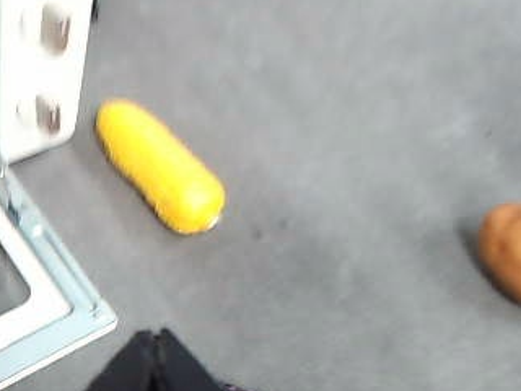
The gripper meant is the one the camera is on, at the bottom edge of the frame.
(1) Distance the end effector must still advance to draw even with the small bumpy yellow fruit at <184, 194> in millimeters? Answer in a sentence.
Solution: Moving straight along its axis, the tool tip reaches the level of the small bumpy yellow fruit at <184, 194> after 401 mm.
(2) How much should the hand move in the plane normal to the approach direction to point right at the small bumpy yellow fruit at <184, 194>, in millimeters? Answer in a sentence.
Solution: In the end effector's frame, pointing the fingers straight at the small bumpy yellow fruit at <184, 194> calls for a shift of 23 mm to the right and 110 mm down.
